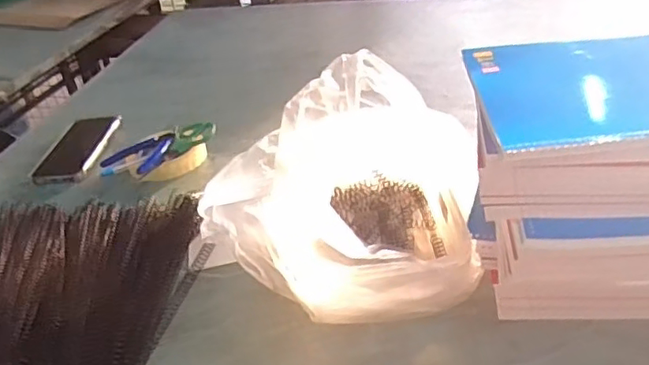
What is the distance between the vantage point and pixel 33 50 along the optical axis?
2.078 m

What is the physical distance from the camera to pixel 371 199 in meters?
0.695

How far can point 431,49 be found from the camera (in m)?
1.090

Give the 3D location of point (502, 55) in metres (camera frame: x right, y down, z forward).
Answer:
(0.175, -0.125, 0.591)

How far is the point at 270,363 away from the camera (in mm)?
541

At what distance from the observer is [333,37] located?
1.236m

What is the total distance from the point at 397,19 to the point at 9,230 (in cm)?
84.4

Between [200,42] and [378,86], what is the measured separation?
2.258 feet

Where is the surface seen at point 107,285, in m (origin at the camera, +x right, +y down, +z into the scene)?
(-0.213, 0.102, 0.604)

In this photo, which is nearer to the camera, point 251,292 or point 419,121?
point 251,292

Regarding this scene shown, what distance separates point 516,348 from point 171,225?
401mm

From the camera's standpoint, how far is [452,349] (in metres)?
0.524

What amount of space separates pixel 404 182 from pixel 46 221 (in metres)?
0.416

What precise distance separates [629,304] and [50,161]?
786mm

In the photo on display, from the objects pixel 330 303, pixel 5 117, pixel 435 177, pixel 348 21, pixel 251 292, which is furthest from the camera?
pixel 5 117

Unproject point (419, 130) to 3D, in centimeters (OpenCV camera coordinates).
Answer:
(11.2, -6.1, 71.1)

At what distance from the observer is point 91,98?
111.4cm

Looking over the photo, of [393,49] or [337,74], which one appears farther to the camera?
[393,49]

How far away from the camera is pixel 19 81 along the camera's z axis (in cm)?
167.3

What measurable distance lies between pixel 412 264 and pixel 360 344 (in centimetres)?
10.0

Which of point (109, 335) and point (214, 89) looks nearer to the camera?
point (109, 335)

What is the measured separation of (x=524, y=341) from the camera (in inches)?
19.87

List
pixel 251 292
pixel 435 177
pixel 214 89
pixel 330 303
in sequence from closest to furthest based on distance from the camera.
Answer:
pixel 330 303 < pixel 251 292 < pixel 435 177 < pixel 214 89
